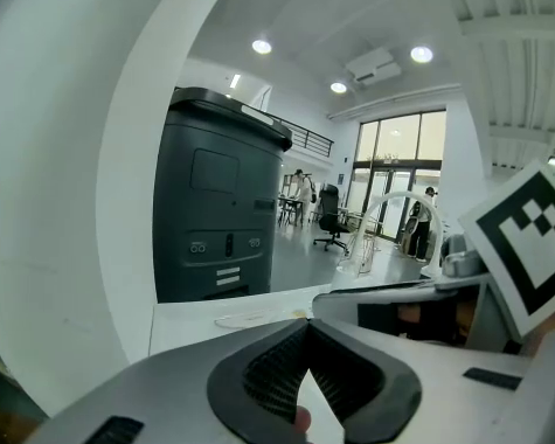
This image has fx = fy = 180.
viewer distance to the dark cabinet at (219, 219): 59.0 cm
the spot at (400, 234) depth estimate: 408.2 cm
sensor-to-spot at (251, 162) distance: 62.9 cm
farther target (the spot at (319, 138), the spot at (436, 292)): the spot at (319, 138)
